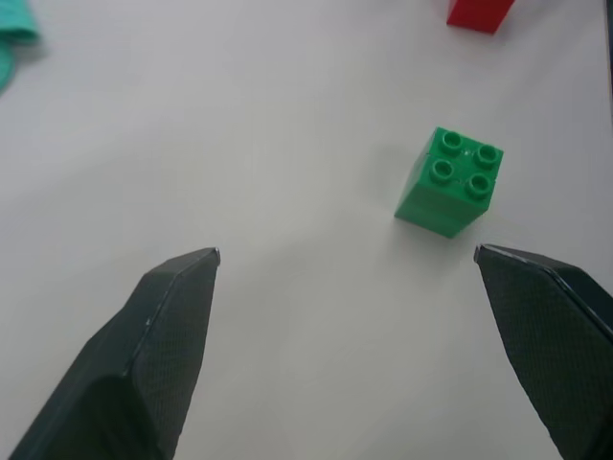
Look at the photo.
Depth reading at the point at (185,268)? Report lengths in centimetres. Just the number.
7.9
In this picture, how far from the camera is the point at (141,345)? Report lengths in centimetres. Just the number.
5.9
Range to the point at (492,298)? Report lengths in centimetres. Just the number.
9.6
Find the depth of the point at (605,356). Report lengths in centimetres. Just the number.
6.1
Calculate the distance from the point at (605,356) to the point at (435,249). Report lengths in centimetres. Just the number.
11.7
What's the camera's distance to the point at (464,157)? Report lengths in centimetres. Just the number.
15.9
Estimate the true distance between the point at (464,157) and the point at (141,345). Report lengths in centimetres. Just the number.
14.5
